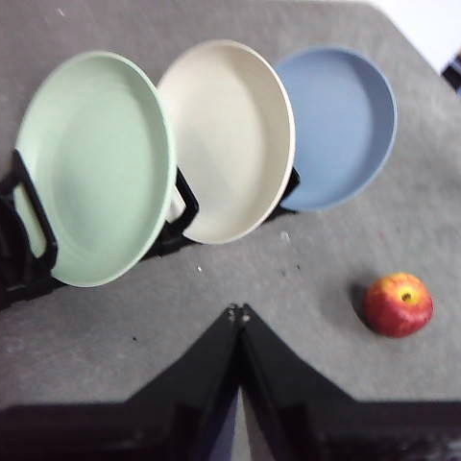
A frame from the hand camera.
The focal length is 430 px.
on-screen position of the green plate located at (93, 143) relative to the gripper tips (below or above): Above.
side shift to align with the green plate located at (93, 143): 14 cm to the left.
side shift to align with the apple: 18 cm to the right.
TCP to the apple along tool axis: 31 cm.
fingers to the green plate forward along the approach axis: 30 cm.
